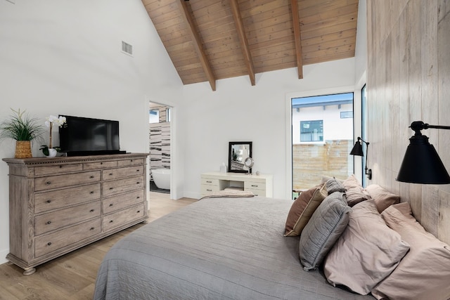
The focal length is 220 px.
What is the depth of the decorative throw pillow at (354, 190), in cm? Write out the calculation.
Edges: (349, 176), (360, 202)
Physical size ≈ 23.4 cm
Size in the image = √((360 - 349)² + (202 - 176)²) = 28 px
Depth = focal length × physical size / size in the image = 220 × 23.4 / 28 = 183.9 cm
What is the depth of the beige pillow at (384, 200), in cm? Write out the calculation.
Edges: (368, 185), (384, 210)
Physical size ≈ 21.7 cm
Size in the image = √((384 - 368)² + (210 - 185)²) = 30 px
Depth = focal length × physical size / size in the image = 220 × 21.7 / 30 = 159.1 cm
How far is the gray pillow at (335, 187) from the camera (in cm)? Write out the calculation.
Edges: (325, 188), (343, 185)
Physical size ≈ 16.0 cm
Size in the image = √((343 - 325)² + (188 - 185)²) = 18 px
Depth = focal length × physical size / size in the image = 220 × 16.0 / 18 = 195.6 cm
